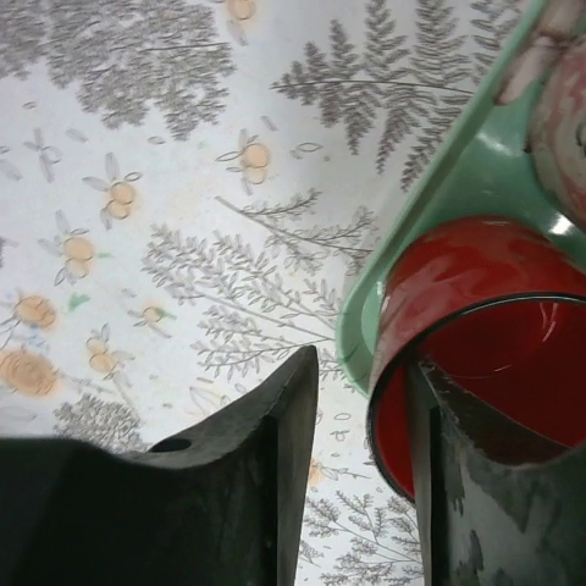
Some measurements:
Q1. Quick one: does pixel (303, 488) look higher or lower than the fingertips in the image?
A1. Lower.

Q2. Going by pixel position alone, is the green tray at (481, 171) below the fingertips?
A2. No.

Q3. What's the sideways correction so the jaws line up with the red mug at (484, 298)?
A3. Right by 1.3 inches.

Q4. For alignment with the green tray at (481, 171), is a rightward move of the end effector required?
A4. Yes.

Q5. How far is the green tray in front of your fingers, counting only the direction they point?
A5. Approximately 3.2 inches.

